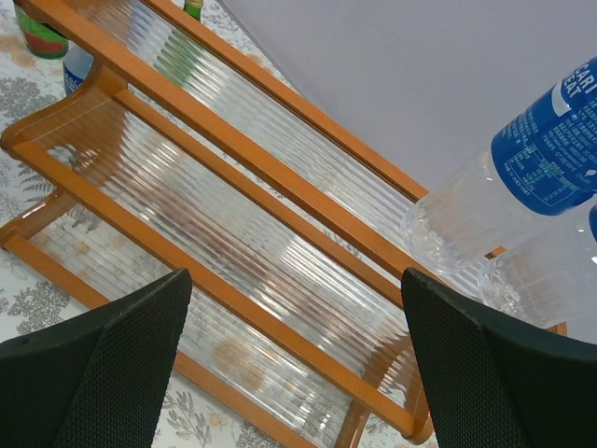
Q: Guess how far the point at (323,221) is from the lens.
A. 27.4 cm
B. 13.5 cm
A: A. 27.4 cm
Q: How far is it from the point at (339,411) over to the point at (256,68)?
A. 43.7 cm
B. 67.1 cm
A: A. 43.7 cm
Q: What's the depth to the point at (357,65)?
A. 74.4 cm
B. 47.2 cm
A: A. 74.4 cm
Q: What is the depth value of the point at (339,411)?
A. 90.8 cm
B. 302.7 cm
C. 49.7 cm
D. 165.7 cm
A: C. 49.7 cm
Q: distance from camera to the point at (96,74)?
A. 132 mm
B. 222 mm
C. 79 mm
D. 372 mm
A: D. 372 mm
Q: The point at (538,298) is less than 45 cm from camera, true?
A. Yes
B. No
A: A. Yes
